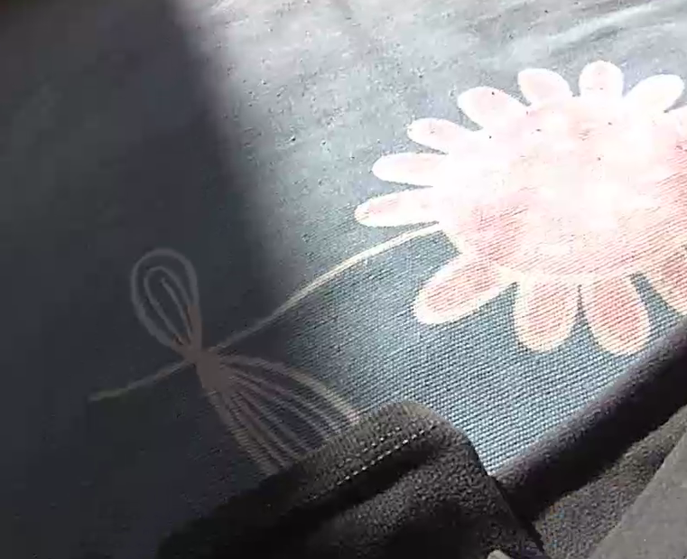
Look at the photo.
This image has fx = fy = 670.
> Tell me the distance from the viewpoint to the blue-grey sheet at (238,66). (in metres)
About 0.303 m
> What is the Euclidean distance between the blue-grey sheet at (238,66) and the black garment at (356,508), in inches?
About 8.9 in
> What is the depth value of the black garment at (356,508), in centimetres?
About 14.4 cm
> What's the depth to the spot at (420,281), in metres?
About 0.201 m
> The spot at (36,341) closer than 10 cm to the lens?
No
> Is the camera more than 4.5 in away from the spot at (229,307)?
Yes
